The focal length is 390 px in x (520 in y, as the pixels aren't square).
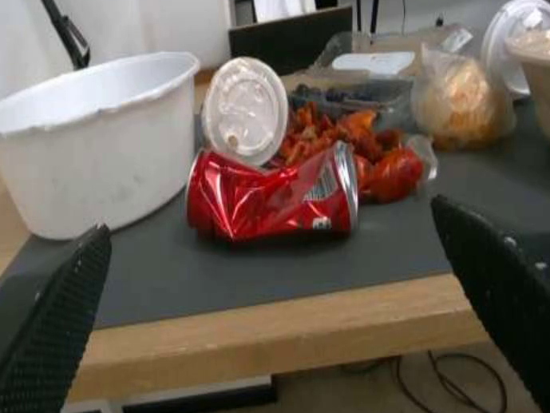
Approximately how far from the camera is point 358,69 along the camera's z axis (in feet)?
1.901

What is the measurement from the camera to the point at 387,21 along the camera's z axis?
280.3 centimetres

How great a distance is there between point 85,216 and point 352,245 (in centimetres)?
23.0

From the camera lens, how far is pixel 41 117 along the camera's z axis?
43.3 centimetres

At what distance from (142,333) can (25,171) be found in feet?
0.531

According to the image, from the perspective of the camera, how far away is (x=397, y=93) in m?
0.492

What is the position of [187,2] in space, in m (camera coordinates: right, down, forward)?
(-0.169, -0.297, 0.734)

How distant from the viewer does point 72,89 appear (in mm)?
460

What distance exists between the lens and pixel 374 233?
306 millimetres

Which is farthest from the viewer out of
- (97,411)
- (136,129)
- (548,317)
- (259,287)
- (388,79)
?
(97,411)

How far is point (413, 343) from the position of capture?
0.807 ft

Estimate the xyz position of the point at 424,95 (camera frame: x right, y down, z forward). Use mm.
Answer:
(147, -83, 398)

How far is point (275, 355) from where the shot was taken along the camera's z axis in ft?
0.795

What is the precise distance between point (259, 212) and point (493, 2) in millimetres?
3169

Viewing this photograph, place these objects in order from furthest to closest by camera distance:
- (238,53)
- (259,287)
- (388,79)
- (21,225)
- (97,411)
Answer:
(97,411), (238,53), (388,79), (21,225), (259,287)

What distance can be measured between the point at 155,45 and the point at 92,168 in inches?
20.37

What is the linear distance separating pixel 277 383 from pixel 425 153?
3.097ft

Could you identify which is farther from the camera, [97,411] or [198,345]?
[97,411]

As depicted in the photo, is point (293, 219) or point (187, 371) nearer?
point (187, 371)

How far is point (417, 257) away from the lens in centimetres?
27.9

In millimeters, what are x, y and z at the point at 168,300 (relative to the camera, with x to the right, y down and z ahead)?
(-77, 51, 274)

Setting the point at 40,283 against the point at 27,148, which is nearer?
the point at 40,283

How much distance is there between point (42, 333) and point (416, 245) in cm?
25.8
